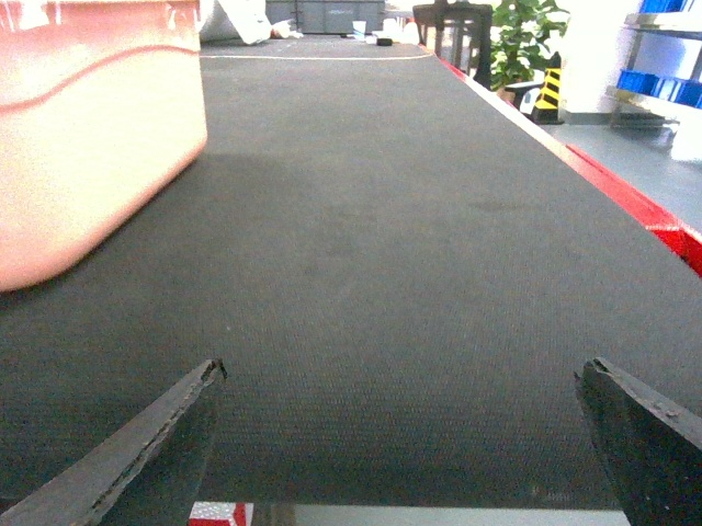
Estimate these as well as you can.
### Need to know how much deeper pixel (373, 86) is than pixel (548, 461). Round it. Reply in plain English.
About 0.72 m further away.

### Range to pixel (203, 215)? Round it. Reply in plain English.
I'd estimate 0.34 m.

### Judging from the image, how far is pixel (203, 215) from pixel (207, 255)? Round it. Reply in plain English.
Looks like 0.06 m.

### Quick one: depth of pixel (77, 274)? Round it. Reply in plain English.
Close to 0.27 m.

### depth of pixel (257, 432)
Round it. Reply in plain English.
I'd say 0.19 m.

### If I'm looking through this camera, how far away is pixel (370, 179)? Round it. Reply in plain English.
0.41 m.

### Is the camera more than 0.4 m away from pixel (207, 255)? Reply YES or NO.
NO

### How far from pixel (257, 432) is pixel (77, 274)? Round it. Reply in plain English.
Somewhere around 0.17 m.

